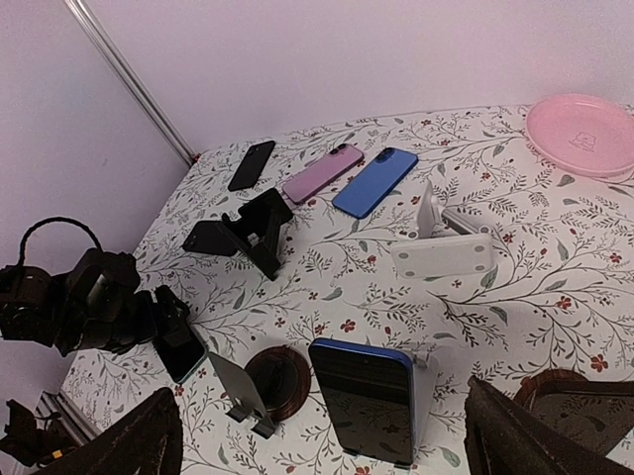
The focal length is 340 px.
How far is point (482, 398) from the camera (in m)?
0.08
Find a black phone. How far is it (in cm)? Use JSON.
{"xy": [256, 157], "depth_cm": 71.3}
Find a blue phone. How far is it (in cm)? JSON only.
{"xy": [392, 163], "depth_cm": 51.5}
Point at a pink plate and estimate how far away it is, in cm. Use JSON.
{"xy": [581, 133], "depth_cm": 39.0}
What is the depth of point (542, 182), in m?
0.38
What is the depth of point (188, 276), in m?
0.56
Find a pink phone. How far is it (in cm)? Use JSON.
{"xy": [322, 172], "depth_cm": 57.5}
